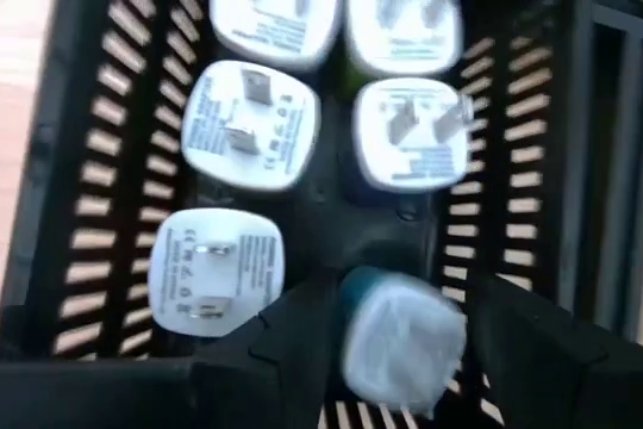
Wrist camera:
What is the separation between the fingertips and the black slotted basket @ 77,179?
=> 3.1 inches
